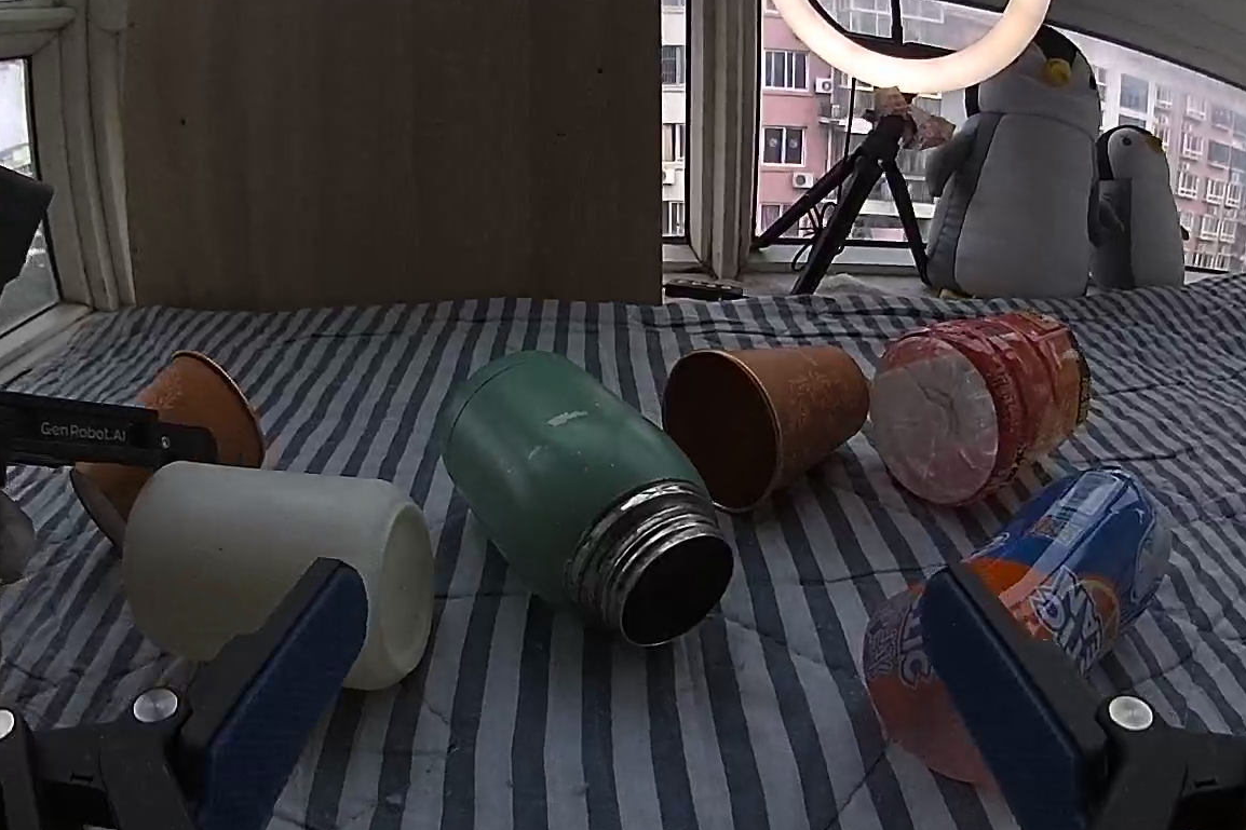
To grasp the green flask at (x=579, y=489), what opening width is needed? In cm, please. around 7 centimeters
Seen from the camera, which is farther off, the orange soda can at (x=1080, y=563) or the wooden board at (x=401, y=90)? the wooden board
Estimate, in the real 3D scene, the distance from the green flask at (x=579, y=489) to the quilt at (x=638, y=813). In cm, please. around 10 centimeters
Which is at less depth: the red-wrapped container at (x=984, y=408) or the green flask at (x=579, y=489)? the green flask
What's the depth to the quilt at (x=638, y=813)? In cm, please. around 16 centimeters
